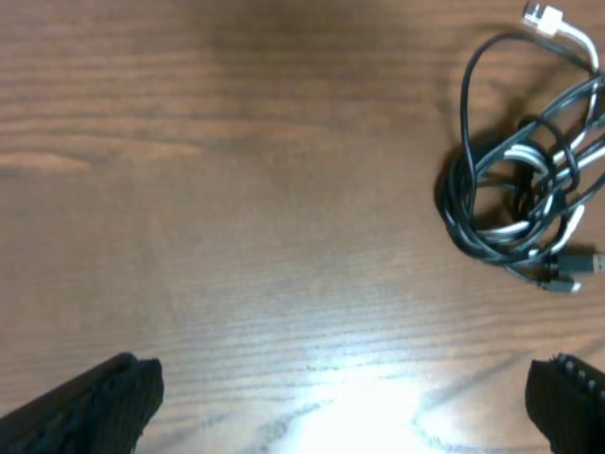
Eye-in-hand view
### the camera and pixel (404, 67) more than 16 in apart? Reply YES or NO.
NO

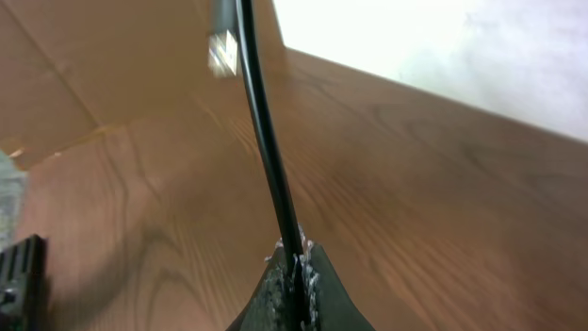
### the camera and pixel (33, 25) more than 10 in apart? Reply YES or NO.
YES

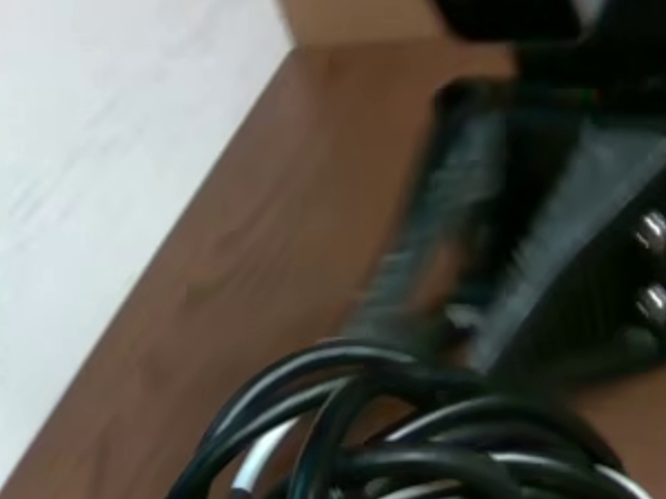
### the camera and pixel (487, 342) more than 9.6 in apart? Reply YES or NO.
NO

